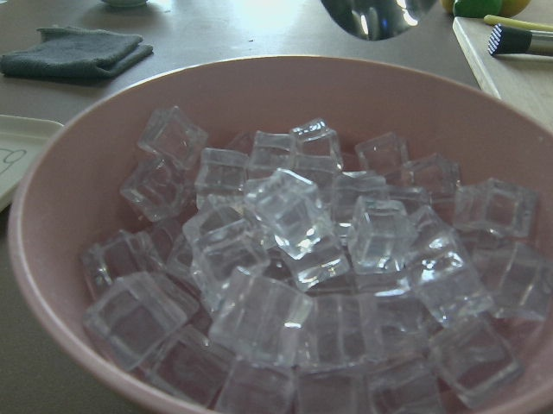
If this photo were cropped to just its left half, would most of the ice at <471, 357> survive the crop?
a) yes b) no
-> b
If you covered the half of the photo that doesn't show the ice, which half would stay visible, left or right?
a) left b) right
-> b
Tapping the bowl at <67, 207> on its right edge sends it which way, away from the centre or toward the centre of the image?
a) away from the centre b) toward the centre
-> a
